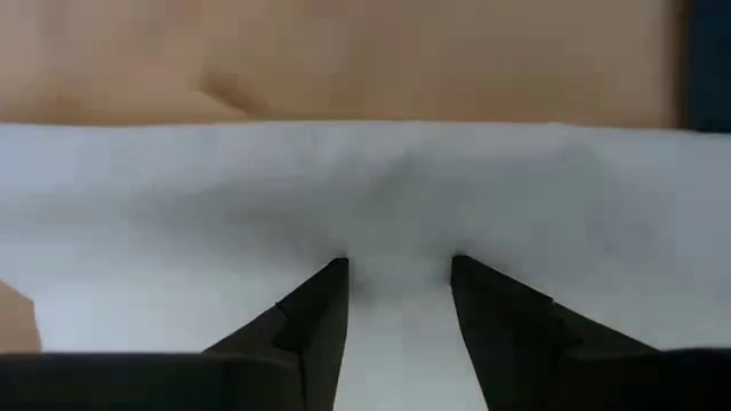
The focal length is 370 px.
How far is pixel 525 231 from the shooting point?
10.6 centimetres

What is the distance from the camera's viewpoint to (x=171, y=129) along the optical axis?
9.6cm

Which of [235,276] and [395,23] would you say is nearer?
[395,23]

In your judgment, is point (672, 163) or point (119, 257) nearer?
point (672, 163)

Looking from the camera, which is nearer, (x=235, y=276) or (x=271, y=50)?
(x=271, y=50)

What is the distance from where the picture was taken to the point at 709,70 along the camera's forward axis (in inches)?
3.22

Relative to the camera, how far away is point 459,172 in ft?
0.324

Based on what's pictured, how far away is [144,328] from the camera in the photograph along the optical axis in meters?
0.124

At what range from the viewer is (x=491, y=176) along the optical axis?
99mm

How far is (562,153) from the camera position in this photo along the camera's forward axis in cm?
9.6

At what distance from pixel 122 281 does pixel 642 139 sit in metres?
0.157

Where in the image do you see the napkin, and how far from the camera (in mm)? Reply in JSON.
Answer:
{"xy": [366, 184], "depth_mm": 101}

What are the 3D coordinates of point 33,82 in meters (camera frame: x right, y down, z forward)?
(-0.085, -0.032, 0.093)

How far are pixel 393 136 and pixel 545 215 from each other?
0.049 meters

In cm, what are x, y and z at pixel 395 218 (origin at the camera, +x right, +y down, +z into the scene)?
(0.8, 0.3, 10.6)

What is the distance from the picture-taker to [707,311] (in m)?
0.112

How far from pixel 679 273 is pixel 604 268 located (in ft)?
0.067

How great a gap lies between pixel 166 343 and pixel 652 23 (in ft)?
0.539
